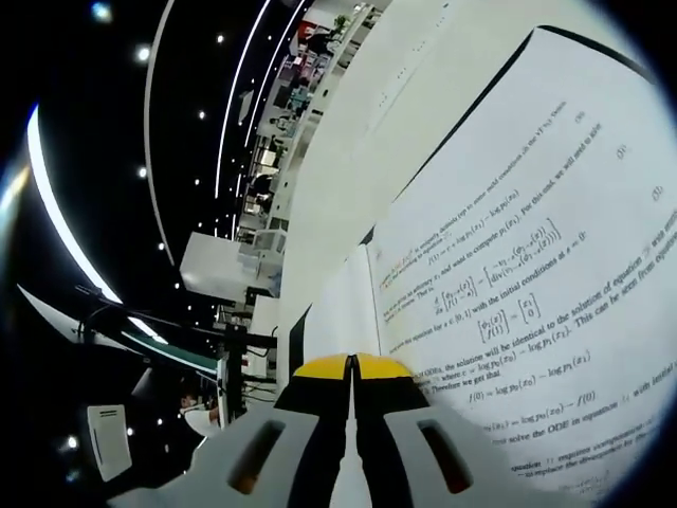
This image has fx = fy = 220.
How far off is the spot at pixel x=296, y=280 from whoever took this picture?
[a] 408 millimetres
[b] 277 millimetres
a

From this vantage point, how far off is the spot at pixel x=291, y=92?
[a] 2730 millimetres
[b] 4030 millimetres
b

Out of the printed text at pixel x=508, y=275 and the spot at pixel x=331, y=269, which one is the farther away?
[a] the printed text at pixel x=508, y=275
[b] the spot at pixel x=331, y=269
b

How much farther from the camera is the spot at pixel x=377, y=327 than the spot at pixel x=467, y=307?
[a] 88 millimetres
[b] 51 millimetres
b

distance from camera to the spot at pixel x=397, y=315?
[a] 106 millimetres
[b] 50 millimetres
a

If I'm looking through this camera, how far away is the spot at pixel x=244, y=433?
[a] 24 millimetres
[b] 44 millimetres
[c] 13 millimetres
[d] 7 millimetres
b

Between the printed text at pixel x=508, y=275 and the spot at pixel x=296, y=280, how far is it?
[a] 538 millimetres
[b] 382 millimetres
b

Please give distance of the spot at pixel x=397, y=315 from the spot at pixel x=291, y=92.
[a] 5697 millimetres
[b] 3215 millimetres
a

